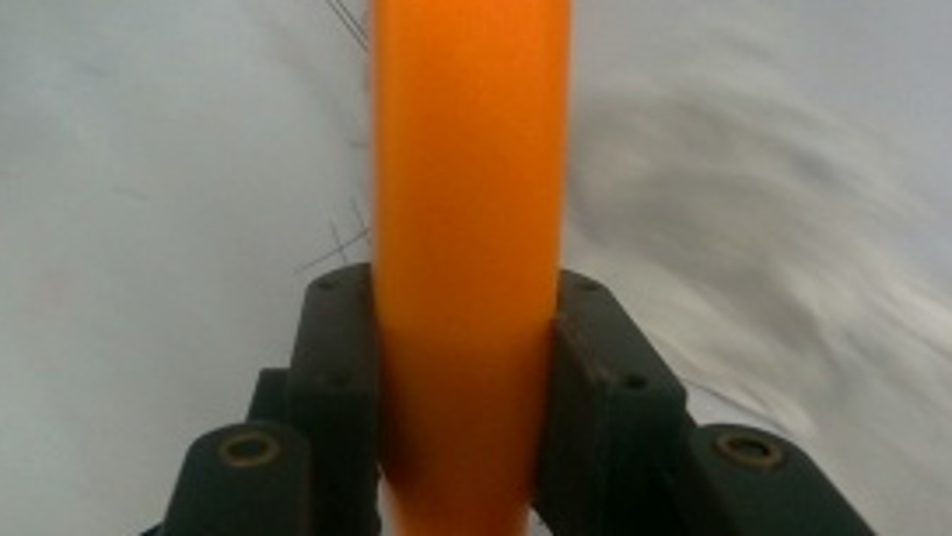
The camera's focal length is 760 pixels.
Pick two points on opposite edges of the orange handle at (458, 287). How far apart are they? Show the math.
Physical span: about 2.1 cm
Endpoints: (376, 287), (554, 287)
Span in pixels = 554 - 376 = 178 px
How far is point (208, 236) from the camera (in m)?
0.174
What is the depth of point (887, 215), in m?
0.136
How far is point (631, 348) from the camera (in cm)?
8.3
